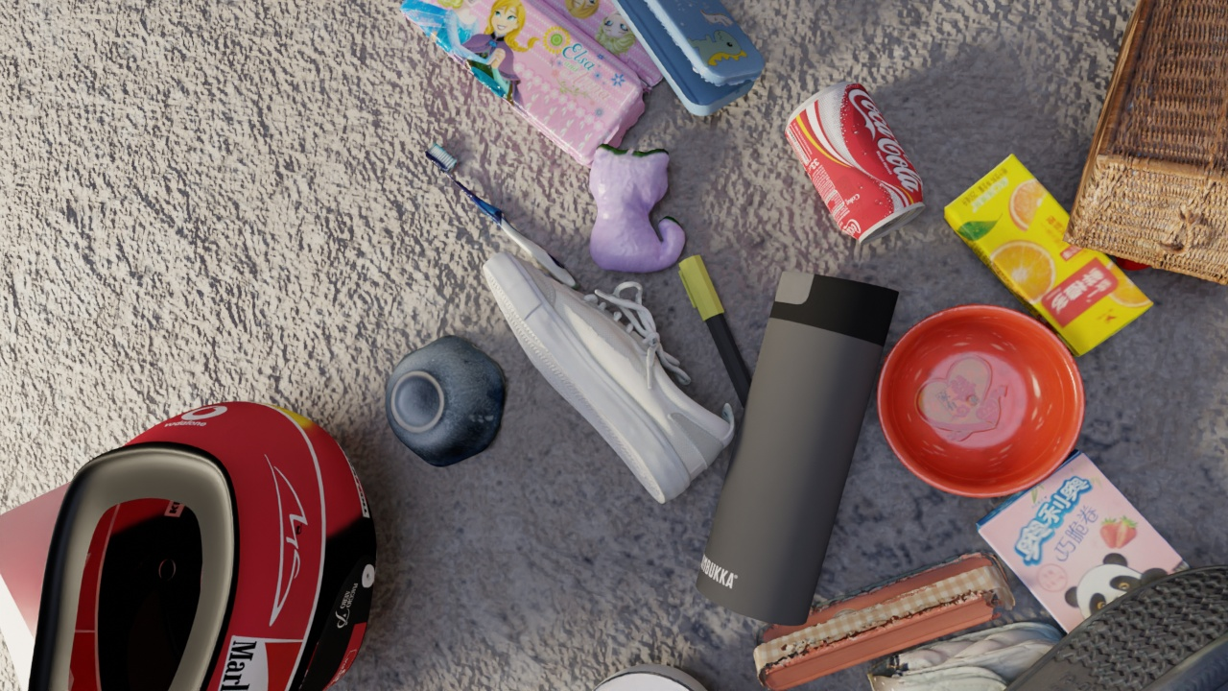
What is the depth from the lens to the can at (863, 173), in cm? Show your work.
Opposite edges: (818, 91), (895, 228)
Physical size across the view ~ 11.3 cm
Size in the image = sqrt((895 - 818)**2 + (228 - 91)**2) = 157 px
Focal length ~ 880 px
Distance = focal length * physical size / size in the image = 880 * 11.3 / 157 = 63.3 cm
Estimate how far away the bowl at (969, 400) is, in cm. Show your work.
Opposite edges: (876, 400), (1086, 401)
Physical size across the view ~ 14.5 cm
Size in the image = sqrt((1086 - 876)**2 + (401 - 400)**2) = 210 px
Distance = focal length * physical size / size in the image = 880 * 14.5 / 210 = 60.8 cm
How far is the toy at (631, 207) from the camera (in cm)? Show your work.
Opposite edges: (637, 151), (637, 273)
Physical size across the view ~ 9.6 cm
Size in the image = 273 - 151 = 122 px
Distance = focal length * physical size / size in the image = 880 * 9.6 / 122 = 69.2 cm
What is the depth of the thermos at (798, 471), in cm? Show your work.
Opposite edges: (842, 279), (749, 616)
Physical size across the view ~ 24.9 cm
Size in the image = sqrt((842 - 749)**2 + (616 - 279)**2) = 350 px
Distance = focal length * physical size / size in the image = 880 * 24.9 / 350 = 62.6 cm
